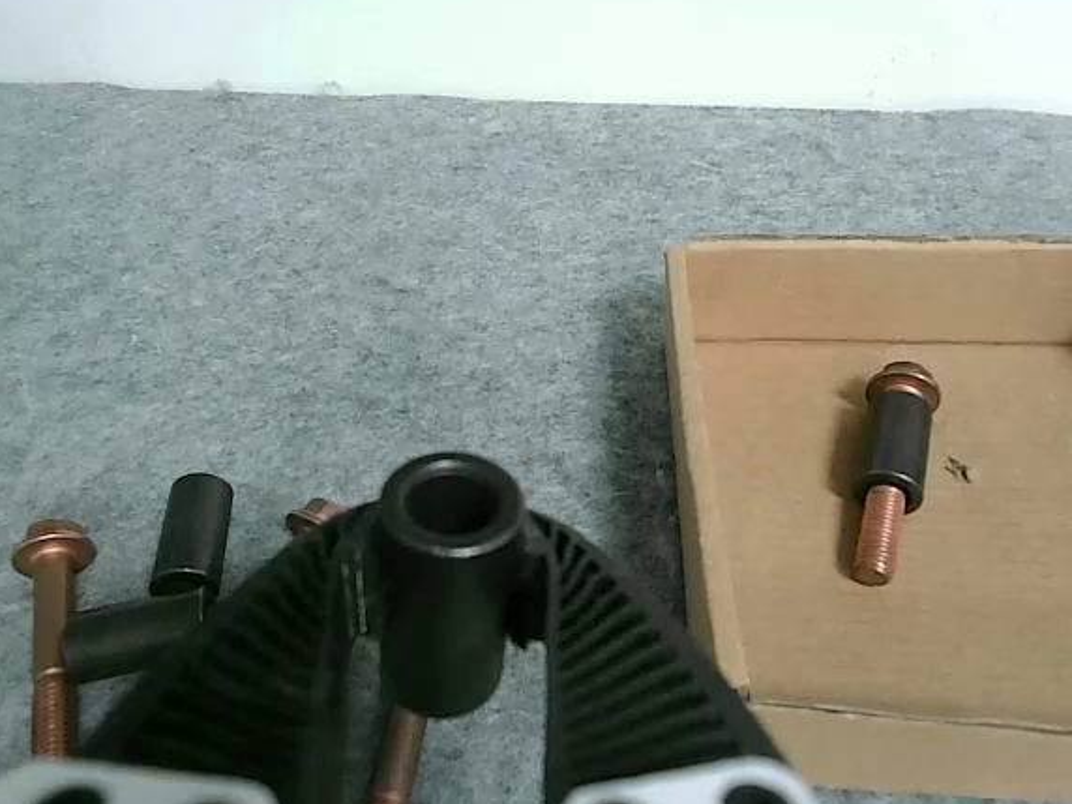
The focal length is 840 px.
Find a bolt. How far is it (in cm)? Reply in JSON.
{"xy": [57, 550], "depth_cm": 23.3}
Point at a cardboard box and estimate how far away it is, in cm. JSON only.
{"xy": [924, 683], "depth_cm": 20.1}
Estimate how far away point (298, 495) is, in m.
0.255
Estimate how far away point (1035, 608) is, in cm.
21.4
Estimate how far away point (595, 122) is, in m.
0.419
